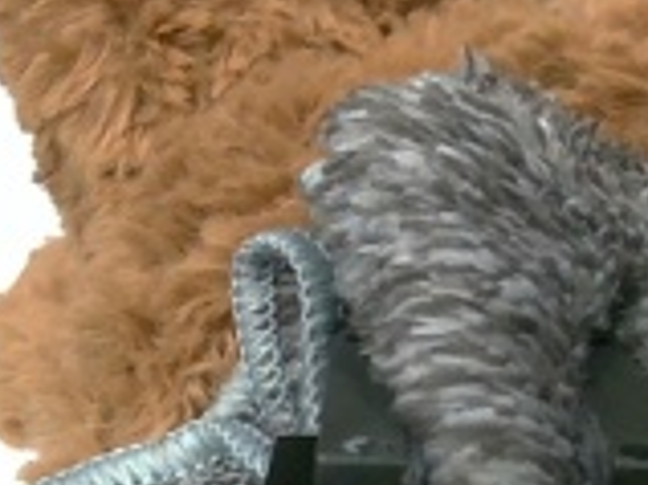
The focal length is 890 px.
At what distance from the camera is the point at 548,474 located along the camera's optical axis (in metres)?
0.076

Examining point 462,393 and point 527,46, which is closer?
point 462,393

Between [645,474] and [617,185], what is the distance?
5.0 cm

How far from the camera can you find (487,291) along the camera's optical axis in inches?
3.49

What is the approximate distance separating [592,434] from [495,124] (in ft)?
0.147

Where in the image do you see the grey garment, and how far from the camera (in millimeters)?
(495, 446), 77 millimeters

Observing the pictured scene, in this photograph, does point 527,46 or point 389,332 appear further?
point 527,46

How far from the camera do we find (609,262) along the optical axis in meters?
0.103

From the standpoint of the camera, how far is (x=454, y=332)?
8.5 centimetres

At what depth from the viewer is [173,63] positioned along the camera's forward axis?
188mm

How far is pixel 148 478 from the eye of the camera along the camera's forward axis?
0.362 ft

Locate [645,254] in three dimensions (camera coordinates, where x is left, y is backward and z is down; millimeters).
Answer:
(-40, -109, 2)

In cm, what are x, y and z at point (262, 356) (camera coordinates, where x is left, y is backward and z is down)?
(0.8, -11.2, 1.5)

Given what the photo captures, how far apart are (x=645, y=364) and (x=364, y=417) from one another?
0.123ft

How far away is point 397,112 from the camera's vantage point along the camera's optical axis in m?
0.110

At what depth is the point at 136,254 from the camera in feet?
0.552

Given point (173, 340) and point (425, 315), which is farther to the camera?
point (173, 340)
